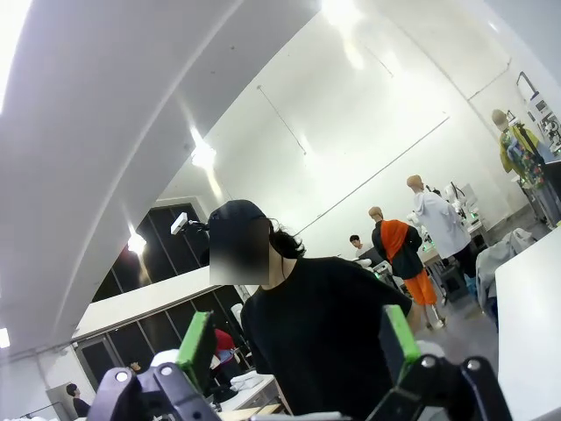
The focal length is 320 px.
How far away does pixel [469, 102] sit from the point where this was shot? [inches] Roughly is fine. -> About 194 inches from the camera.
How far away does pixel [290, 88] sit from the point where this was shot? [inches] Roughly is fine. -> About 238 inches from the camera.
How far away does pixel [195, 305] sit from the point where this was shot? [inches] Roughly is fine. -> About 286 inches from the camera.
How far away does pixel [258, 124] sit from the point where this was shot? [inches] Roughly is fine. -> About 253 inches from the camera.
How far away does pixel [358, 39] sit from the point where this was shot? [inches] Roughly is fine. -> About 212 inches from the camera.
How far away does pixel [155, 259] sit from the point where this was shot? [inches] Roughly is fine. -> About 271 inches from the camera.
